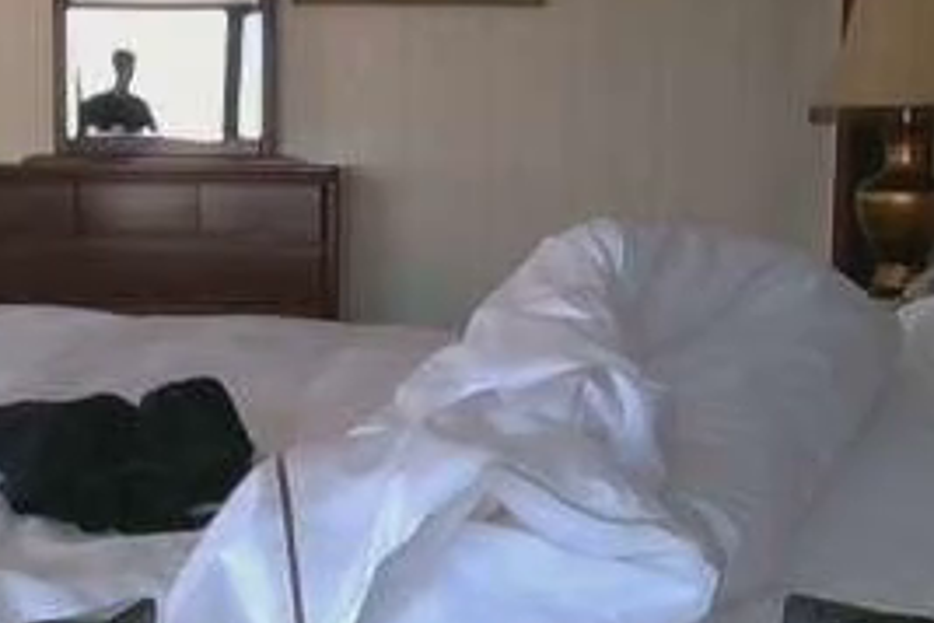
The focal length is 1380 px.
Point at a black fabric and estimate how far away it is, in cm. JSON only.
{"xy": [99, 463], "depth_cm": 119.9}
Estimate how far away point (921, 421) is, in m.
1.81
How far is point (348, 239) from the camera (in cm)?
445.4
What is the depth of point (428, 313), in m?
4.47
